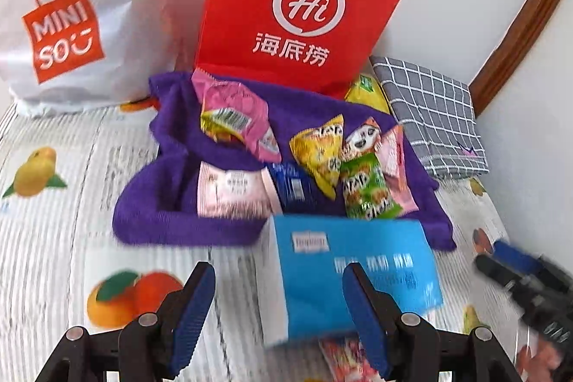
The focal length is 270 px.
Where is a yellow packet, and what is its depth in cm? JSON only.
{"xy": [316, 148], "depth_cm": 25.5}
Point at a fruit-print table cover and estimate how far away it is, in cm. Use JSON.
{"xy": [90, 152], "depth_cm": 22.3}
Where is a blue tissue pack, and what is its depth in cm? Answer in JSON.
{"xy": [303, 255], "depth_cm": 17.2}
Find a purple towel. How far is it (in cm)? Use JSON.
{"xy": [157, 205], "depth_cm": 18.3}
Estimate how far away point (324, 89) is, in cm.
35.2
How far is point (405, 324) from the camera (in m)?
0.070
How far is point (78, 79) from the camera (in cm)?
20.1
